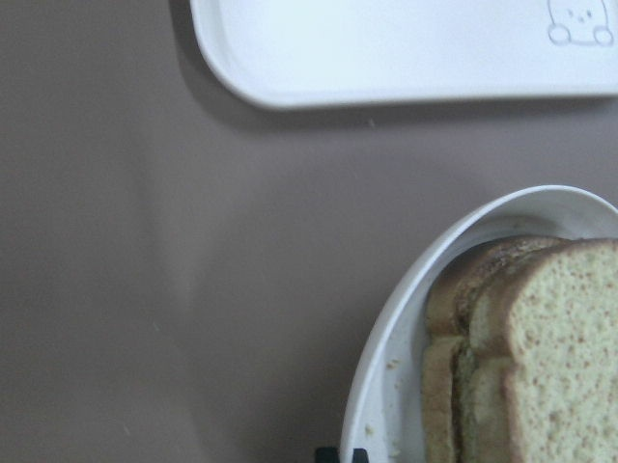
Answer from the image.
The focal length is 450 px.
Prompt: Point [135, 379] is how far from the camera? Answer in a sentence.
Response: Along the camera's viewing axis, point [135, 379] is 18.3 cm out.

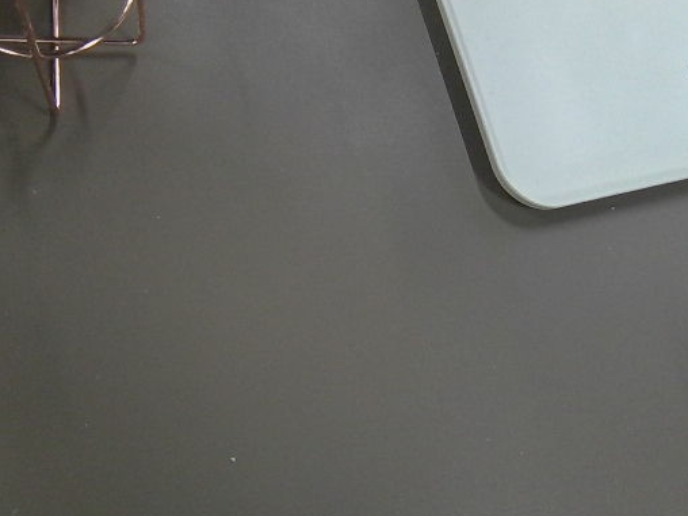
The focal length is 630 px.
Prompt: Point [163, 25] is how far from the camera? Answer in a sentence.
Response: Along the camera's viewing axis, point [163, 25] is 35.8 cm out.

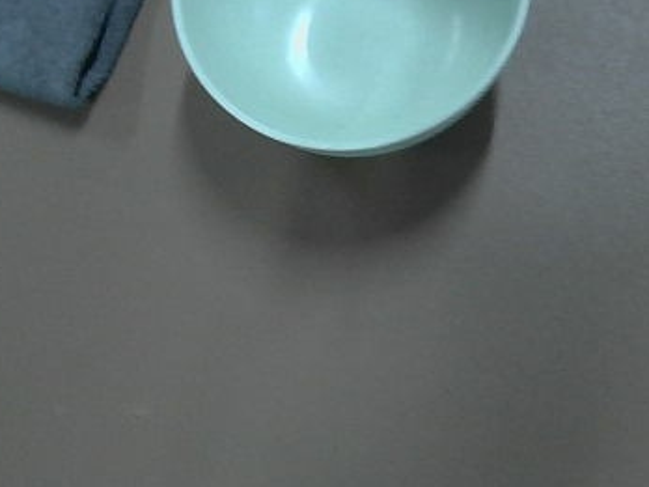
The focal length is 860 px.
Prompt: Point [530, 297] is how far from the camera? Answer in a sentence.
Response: Along the camera's viewing axis, point [530, 297] is 33.6 cm out.

